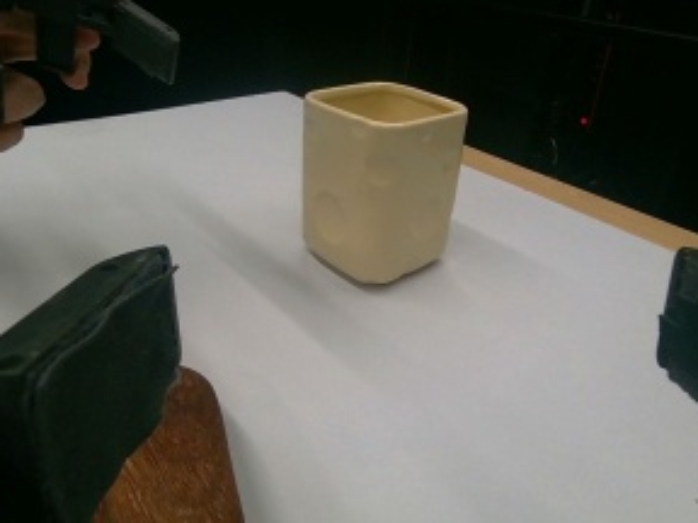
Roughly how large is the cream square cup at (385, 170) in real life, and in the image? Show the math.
True span ≈ 13.5 cm
Edge pixels: (385, 83), (385, 282)
Span in the image = 282 − 83 = 199 px
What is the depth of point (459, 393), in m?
0.265
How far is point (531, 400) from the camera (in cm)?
26.4
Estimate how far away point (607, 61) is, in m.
1.880
